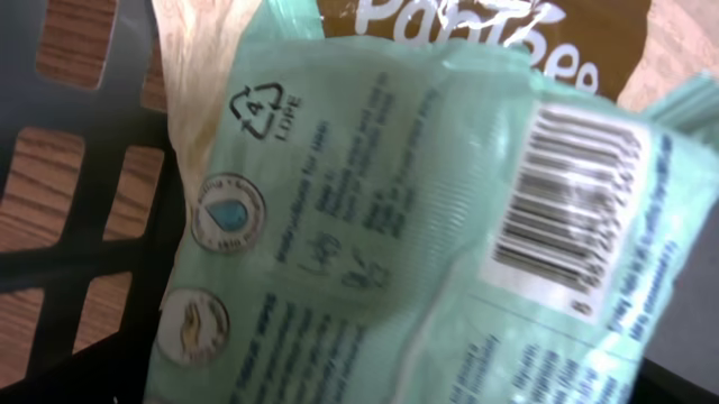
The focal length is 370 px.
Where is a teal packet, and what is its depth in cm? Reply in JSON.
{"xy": [451, 213], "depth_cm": 5.5}
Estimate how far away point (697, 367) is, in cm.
10.0
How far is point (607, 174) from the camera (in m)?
0.051
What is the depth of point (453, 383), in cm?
5.3
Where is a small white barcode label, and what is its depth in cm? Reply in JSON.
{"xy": [578, 185], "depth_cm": 5.2}
